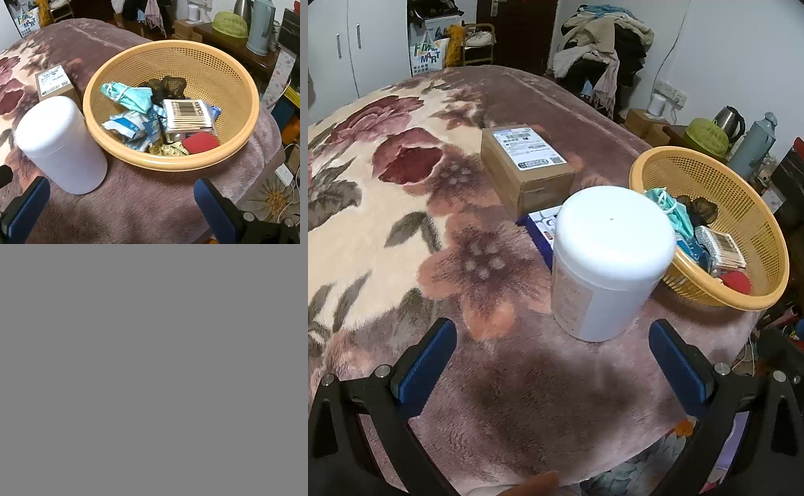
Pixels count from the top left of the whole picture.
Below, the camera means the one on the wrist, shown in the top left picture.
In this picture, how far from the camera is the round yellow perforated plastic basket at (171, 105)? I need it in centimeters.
Approx. 28.8 cm
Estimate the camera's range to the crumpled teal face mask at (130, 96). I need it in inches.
Approx. 11.0 in
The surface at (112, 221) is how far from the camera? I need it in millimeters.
Approx. 229 mm
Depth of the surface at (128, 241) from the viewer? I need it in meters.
Approx. 0.211 m
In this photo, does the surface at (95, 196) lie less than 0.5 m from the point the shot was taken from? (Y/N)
Y
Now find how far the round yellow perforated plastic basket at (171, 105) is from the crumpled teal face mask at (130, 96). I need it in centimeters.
Approx. 6.9 cm
